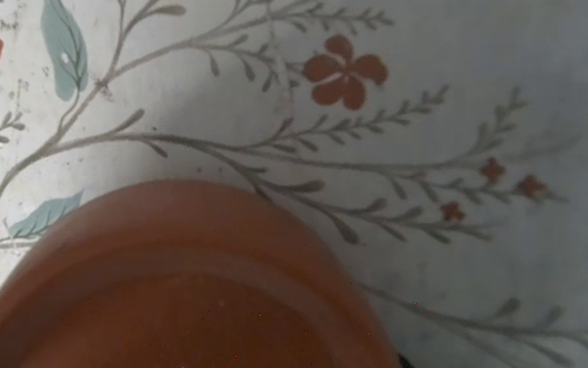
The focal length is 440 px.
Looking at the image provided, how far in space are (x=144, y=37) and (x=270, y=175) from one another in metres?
0.042

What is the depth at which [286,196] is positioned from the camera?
3.99 inches

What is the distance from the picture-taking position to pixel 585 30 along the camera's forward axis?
3.42 inches

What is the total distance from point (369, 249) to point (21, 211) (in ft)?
0.308

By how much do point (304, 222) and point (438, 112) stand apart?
0.034 meters

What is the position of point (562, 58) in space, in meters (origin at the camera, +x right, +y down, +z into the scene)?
(0.045, -0.021, 0.088)

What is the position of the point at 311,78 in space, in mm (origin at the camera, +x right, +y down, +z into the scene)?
(3, -21, 94)

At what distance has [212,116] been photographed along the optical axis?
0.099 m

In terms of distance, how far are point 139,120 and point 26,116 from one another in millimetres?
35

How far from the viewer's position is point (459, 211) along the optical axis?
9.7 centimetres

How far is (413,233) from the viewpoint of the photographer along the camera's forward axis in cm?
10.0

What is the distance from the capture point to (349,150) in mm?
97

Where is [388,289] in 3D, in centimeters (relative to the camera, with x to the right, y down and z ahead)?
(1.8, 2.0, 10.3)

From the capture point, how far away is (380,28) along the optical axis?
9.0cm

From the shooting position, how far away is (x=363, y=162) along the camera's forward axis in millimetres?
97

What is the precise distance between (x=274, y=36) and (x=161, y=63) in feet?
0.090

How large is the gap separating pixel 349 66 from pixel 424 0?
17 mm

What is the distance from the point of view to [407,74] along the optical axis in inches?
3.61
